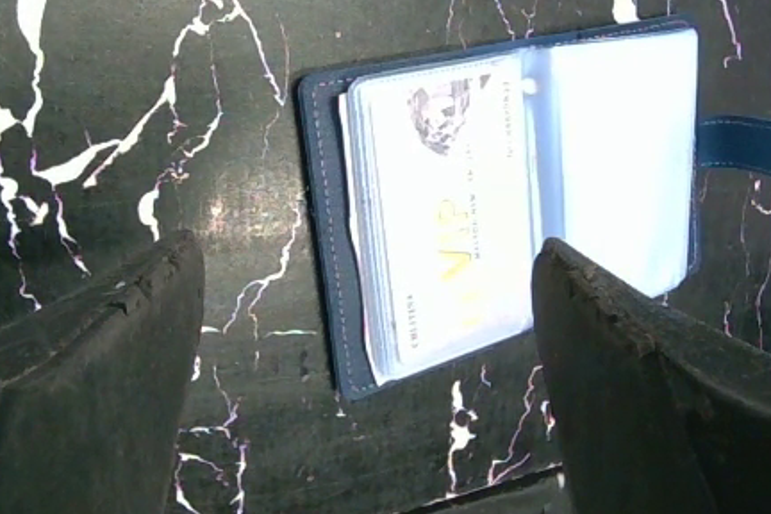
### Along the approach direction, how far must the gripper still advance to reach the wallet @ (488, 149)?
For the fingertips to be even with the wallet, the arm must advance 8cm.

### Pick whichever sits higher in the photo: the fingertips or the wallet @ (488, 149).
In the photo, the wallet @ (488, 149) appears higher than the fingertips.

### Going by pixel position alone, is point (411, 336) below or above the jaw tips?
In the picture, point (411, 336) is below the jaw tips.

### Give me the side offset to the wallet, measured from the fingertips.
Relative to the jaws, the side-to-side position of the wallet is 4cm to the right.

